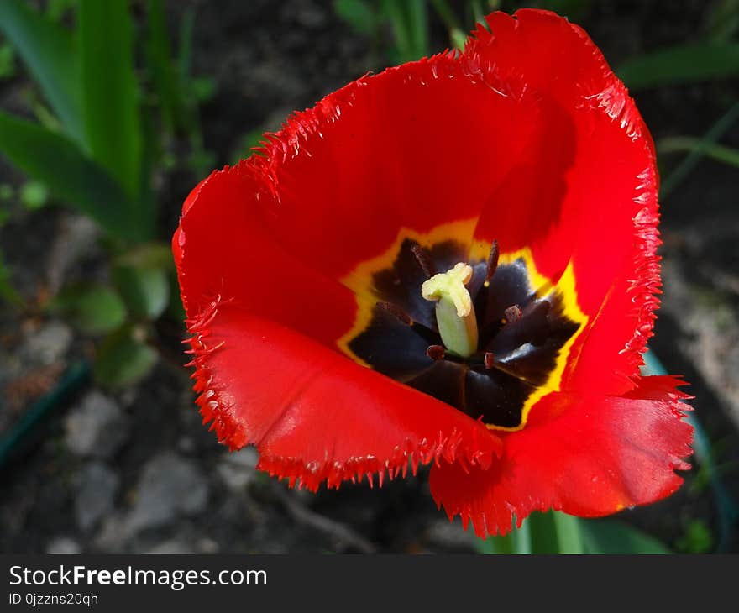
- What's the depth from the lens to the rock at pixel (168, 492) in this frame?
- Around 35 cm.
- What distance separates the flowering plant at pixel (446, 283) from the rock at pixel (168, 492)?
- Roughly 16 cm in a straight line.
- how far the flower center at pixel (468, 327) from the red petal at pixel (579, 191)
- They're about 3 cm apart.
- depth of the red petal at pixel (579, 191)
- Close to 21 cm.
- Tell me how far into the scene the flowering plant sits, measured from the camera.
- It's about 22 cm away.
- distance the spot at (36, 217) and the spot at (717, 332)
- It's about 21 cm.
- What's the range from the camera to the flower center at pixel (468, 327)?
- It's about 23 cm away.
